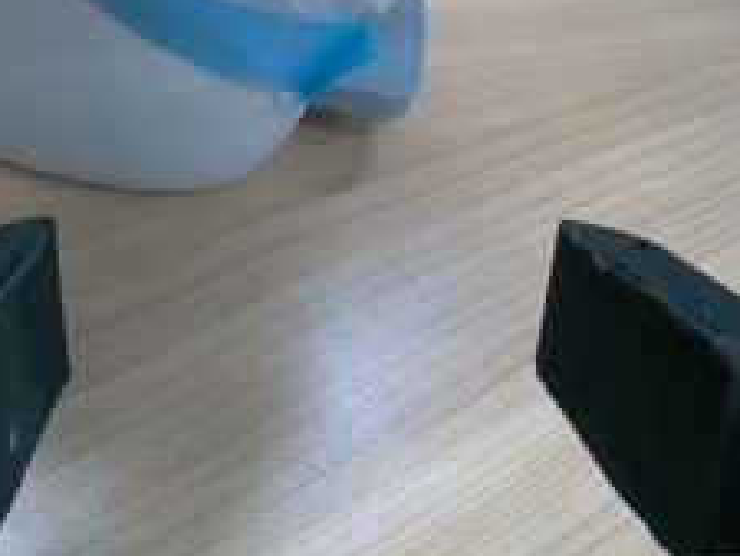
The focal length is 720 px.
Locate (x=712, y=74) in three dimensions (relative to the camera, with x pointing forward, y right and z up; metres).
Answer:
(0.375, 0.164, 0.099)

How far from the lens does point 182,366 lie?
0.173 meters

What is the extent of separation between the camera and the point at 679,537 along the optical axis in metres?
0.088

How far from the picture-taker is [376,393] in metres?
0.191

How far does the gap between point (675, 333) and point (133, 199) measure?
0.153 meters

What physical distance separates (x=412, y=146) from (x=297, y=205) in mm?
58

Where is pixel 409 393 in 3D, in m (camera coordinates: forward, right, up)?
(0.195, 0.010, -0.031)

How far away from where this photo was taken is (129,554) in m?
0.144

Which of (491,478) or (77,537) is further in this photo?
(491,478)

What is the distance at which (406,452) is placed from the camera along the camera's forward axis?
0.605 ft

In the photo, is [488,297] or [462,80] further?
[462,80]

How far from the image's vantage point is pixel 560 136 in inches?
11.60

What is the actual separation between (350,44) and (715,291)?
113 millimetres

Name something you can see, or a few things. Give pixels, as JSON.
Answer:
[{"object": "pedal", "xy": [376, 64]}, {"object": "blue band", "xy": [172, 8]}]

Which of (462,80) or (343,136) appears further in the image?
(462,80)

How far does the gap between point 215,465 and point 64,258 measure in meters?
0.067

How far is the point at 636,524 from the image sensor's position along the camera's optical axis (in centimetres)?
20.0

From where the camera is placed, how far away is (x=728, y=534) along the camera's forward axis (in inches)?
3.33
